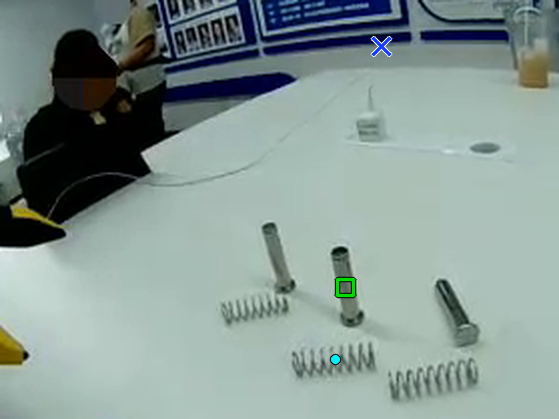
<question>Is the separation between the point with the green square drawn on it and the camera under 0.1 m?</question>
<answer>No</answer>
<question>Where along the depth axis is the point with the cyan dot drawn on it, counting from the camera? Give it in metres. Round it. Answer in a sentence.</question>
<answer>That's 0.25 m.</answer>
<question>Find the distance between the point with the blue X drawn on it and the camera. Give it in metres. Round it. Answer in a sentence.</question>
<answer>The depth is 2.38 m.</answer>
